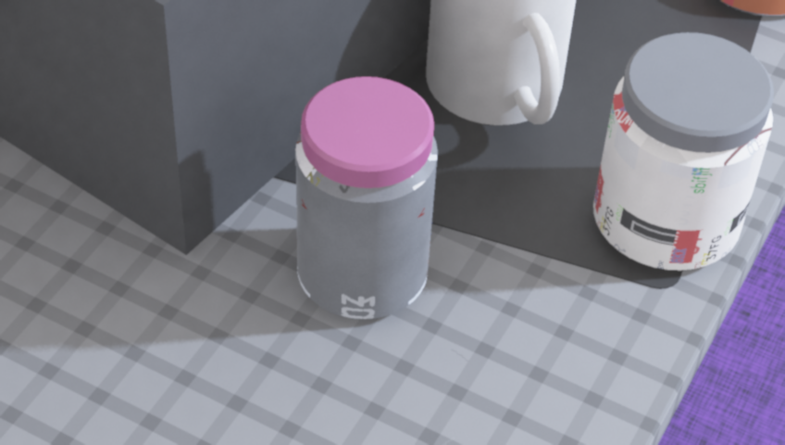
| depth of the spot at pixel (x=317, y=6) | 83.4 cm. |
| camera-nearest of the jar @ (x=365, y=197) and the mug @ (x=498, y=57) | The jar. |
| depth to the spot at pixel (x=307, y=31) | 83.7 cm. |
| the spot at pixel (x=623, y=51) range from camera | 96.1 cm. |
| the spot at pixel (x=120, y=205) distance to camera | 85.8 cm. |
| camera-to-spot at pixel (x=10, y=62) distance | 83.8 cm. |
